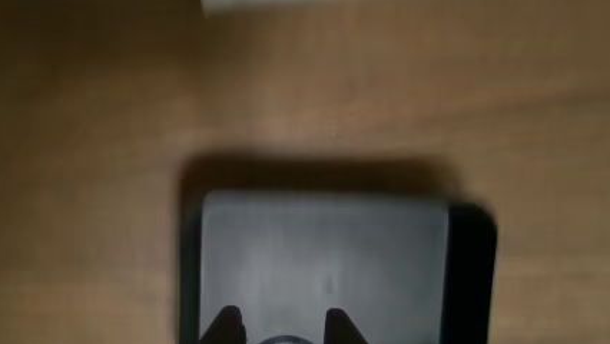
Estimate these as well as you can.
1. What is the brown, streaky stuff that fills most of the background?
A wood-look surface
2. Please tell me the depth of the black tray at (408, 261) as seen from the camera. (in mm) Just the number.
313
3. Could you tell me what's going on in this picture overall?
This is a blurry view past a gripper's two dark fingertips at the bottom edge. Beyond them is a grey rectangular object with dark sides, resting on a brown wood-look surface. A bit of something pale peeks in at the top edge.
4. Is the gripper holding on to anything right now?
No, its two dark fingers are apart with nothing visible gripped between them.
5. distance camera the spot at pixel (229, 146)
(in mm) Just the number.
288
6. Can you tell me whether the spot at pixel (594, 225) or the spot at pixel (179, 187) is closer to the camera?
spot at pixel (179, 187)
